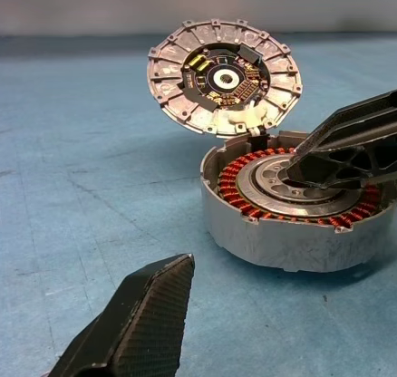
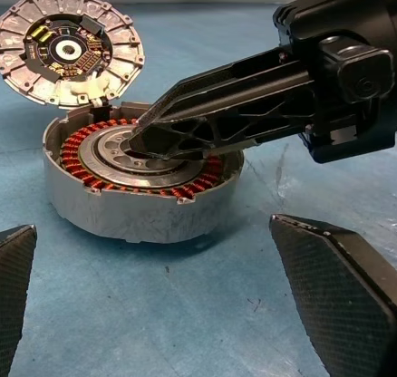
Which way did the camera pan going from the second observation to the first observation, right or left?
left
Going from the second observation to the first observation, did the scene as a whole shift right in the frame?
yes
